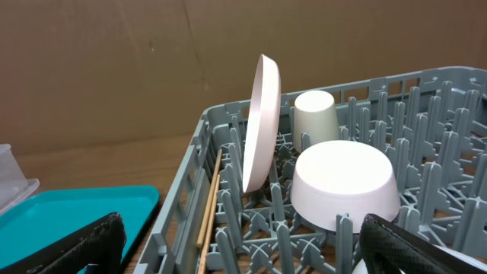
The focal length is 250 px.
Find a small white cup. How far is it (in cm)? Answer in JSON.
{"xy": [315, 111], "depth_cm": 34.9}
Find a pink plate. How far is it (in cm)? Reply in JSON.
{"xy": [262, 125], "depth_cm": 25.2}
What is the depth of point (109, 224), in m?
0.09
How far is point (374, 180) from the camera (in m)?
0.23
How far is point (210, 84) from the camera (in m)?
0.59
